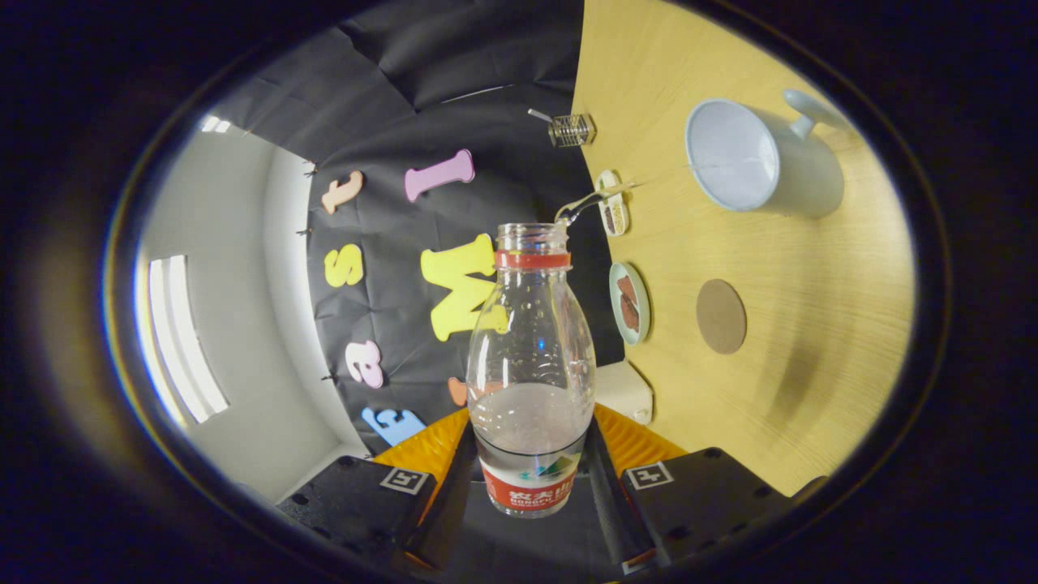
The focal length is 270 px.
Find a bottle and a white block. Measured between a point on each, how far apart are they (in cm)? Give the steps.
Bottle: pixel (531, 365), depth ≈ 9.2 cm
White block: pixel (624, 391), depth ≈ 51.7 cm
Gap across the image ≈ 28.8 cm
Depth gap = 51.7 - 9.2 = 42.5 cm
Distance = √(gap across the image² + depth gap²) = √(28.8² + 42.5²) = 51.3 cm
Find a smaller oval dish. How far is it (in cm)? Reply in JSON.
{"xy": [613, 204], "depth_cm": 52.6}
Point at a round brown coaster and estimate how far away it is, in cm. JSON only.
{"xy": [721, 316], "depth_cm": 26.1}
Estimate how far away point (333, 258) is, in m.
1.023
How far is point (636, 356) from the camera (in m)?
0.628
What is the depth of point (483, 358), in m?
0.096
